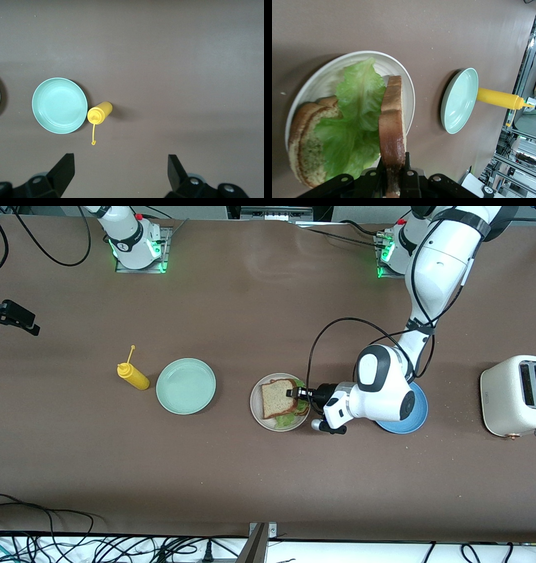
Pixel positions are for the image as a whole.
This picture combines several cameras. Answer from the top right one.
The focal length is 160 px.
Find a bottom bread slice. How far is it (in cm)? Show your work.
Location: (307, 144)
Edges: (301, 182), (319, 100)
Span in the image = sqrt((319 - 301)^2 + (182 - 100)^2) = 84 px
True span: about 9.4 cm
Distance = focal length * true span / span in the image = 160 * 9.4 / 84 = 17.9 cm
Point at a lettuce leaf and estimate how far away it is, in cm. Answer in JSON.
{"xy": [356, 124], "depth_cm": 20.1}
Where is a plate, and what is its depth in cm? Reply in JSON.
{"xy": [321, 78], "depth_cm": 18.2}
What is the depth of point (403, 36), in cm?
27.7
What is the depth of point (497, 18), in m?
0.576
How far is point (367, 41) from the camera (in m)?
0.231
